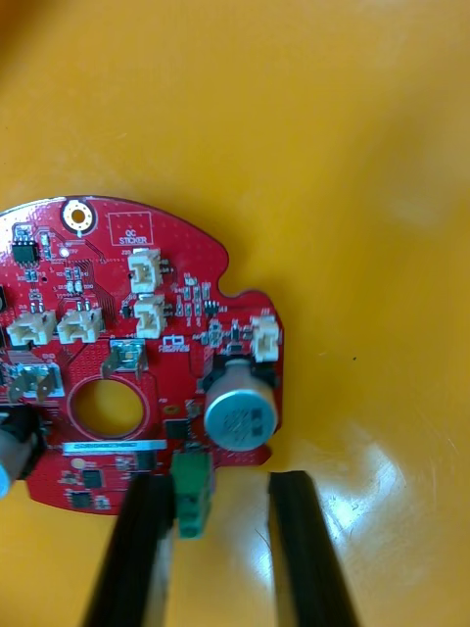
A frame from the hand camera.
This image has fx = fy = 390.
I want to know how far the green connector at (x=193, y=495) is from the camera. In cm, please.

Roughly 9.5 cm from the viewpoint.

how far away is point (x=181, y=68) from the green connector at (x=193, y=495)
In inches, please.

Roughly 4.1 in in a straight line.

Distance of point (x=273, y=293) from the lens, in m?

The camera is 0.103 m from point (x=273, y=293).

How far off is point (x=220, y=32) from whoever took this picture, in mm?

I'd estimate 91 mm.

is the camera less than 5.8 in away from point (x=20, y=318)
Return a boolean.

true

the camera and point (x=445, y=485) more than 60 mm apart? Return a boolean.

true

